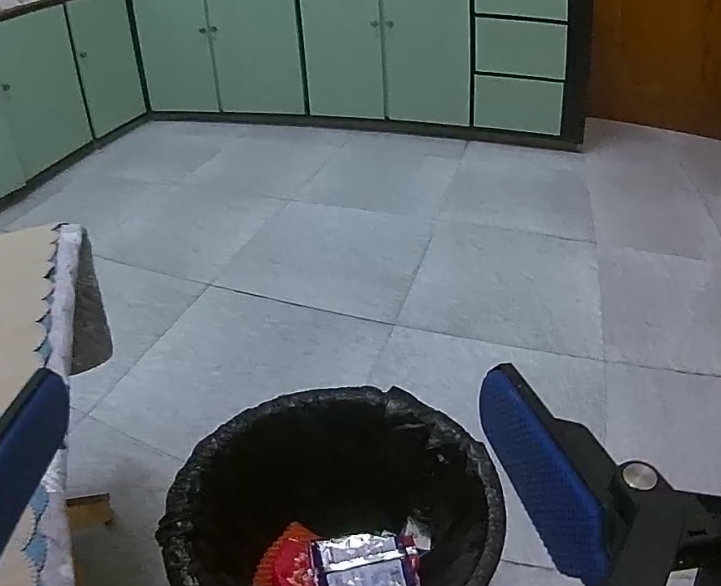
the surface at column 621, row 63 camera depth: 2.157 m
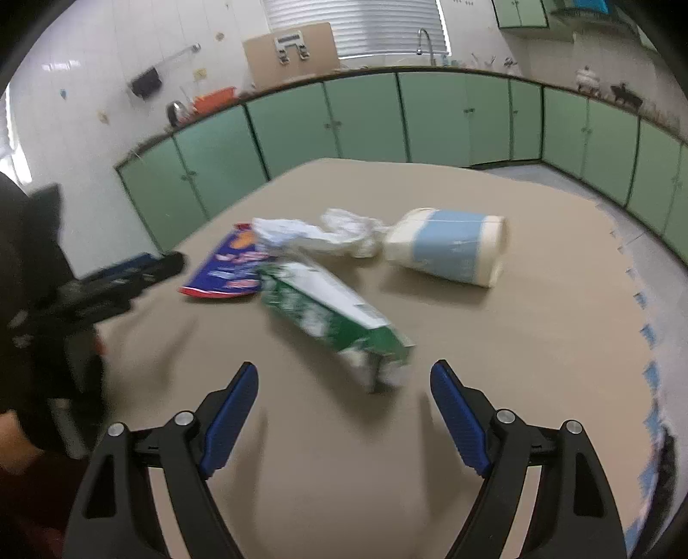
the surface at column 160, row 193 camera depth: 1.218 m
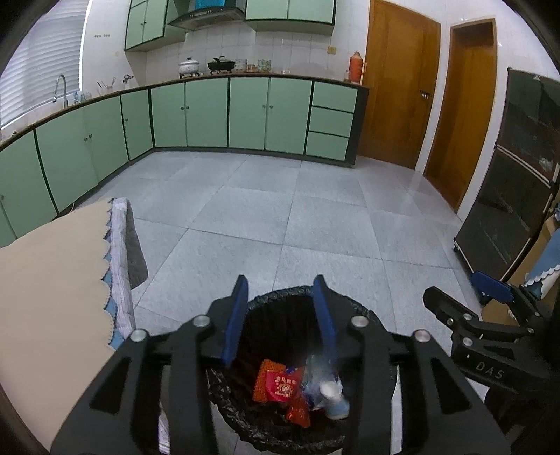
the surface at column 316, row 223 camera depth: 1.150 m
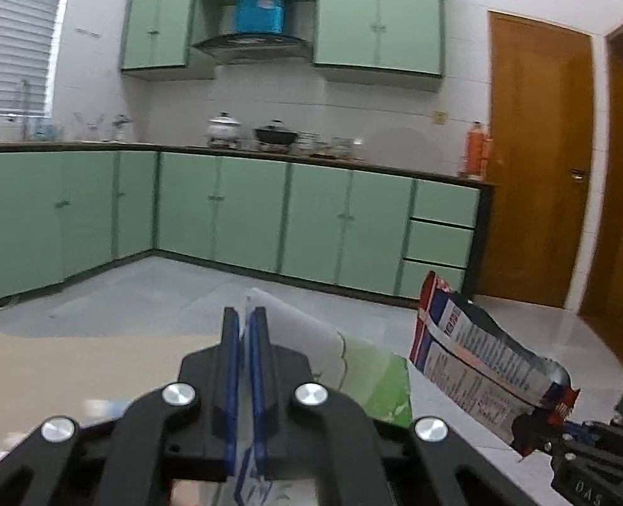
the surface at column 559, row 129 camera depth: 2.370 m
